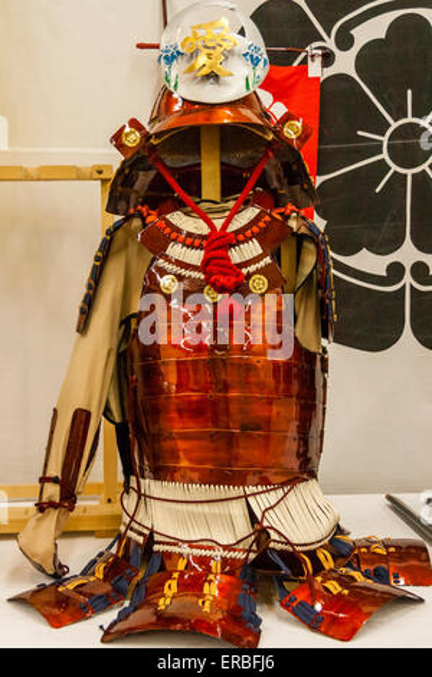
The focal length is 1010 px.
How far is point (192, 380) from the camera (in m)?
1.724
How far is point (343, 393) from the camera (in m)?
2.411
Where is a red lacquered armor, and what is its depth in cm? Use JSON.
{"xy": [225, 402], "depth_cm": 171.1}
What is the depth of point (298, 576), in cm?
167.6
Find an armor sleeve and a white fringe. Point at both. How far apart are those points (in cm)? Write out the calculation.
Armor sleeve: at (84, 398), depth ≈ 179.5 cm
White fringe: at (231, 516), depth ≈ 168.9 cm
Gap across the image ≈ 32.1 cm
Depth gap = 179.5 - 168.9 = 10.6 cm
Total distance = sqrt(gap across the image^2 + depth gap^2) = sqrt(32.1^2 + 10.6^2) = 33.8 cm
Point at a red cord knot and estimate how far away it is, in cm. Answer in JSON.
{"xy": [221, 264], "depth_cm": 173.2}
